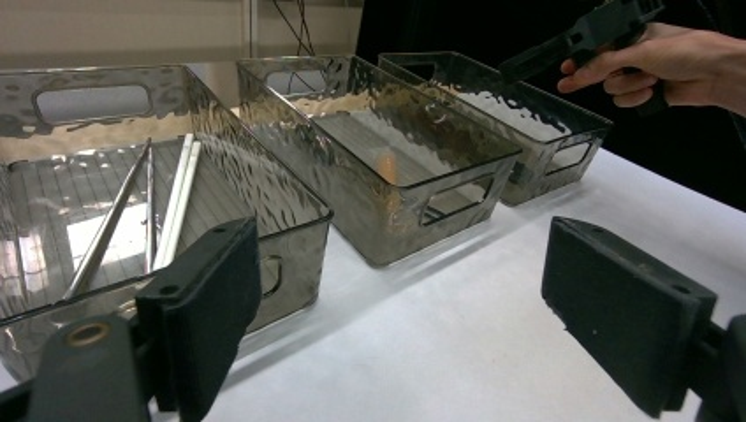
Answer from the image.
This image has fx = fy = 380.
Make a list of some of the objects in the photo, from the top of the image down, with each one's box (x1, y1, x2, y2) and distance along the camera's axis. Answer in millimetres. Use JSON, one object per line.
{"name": "gray transparent plastic bin", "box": [378, 51, 612, 206], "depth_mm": 363}
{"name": "gray transparent plastic bin", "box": [238, 56, 519, 267], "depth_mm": 415}
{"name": "gray transparent plastic bin", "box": [0, 65, 333, 382], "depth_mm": 338}
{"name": "white stick", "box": [153, 134, 194, 271], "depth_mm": 275}
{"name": "silver metal rod", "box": [62, 139, 151, 299], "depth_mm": 250}
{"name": "white stick", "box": [162, 141, 201, 266], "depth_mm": 313}
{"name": "silver metal rod", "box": [144, 148, 157, 274], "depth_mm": 262}
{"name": "orange object", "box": [377, 148, 401, 222], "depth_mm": 391}

